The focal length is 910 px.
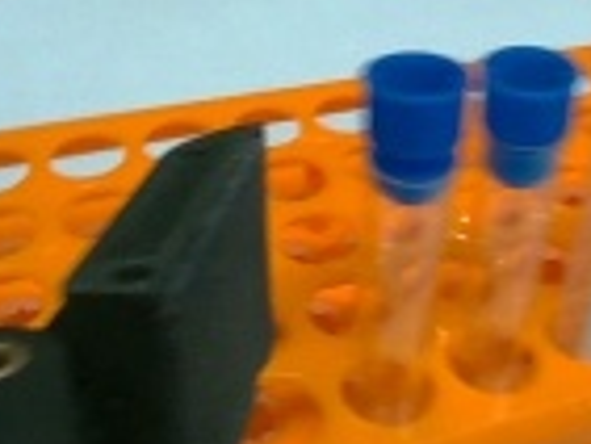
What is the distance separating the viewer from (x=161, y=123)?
0.802ft

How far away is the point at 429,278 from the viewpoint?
0.161 m

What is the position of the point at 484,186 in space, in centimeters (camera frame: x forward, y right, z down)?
(15.7, 3.3, -0.6)

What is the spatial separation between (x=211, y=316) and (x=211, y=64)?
0.918ft

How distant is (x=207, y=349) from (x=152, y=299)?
0.038ft

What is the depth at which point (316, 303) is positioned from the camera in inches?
7.88

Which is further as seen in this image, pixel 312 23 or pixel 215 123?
pixel 312 23

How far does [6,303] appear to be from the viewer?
0.204m

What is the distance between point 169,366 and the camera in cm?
7.7

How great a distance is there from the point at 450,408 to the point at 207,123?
10.8cm

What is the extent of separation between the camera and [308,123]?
0.806 feet

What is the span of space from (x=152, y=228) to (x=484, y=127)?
0.076m

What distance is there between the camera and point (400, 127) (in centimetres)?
13.3

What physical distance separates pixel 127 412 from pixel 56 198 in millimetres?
151

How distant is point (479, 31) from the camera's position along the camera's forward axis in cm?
37.6

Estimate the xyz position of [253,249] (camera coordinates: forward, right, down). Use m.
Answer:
(0.098, -0.004, 0.003)

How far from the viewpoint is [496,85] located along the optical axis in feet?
0.453

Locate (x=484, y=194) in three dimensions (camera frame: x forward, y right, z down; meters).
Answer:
(0.158, 0.033, -0.005)

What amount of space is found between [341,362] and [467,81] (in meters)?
0.073
